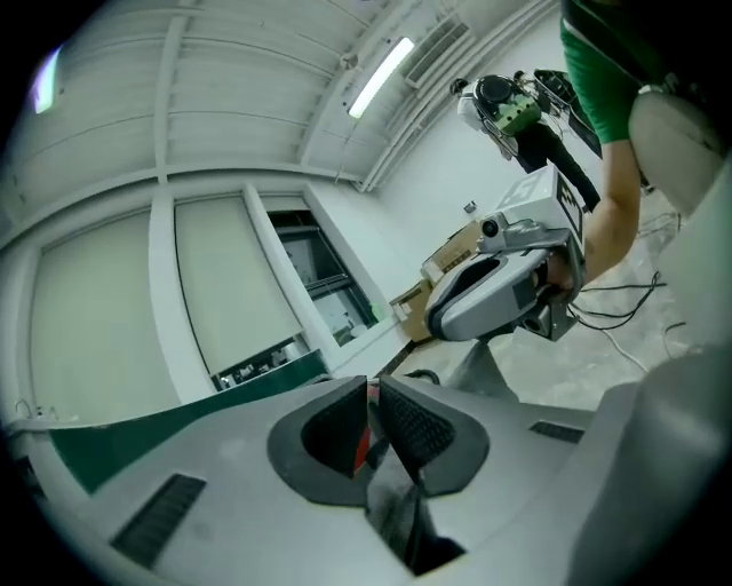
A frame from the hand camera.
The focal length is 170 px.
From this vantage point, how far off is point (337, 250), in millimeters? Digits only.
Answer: 2027
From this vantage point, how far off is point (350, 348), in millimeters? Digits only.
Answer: 1324
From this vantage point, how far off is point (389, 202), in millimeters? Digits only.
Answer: 2887
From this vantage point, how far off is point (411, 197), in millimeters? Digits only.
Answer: 2636
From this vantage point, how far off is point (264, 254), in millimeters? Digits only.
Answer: 1475
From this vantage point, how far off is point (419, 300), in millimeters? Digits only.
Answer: 1450
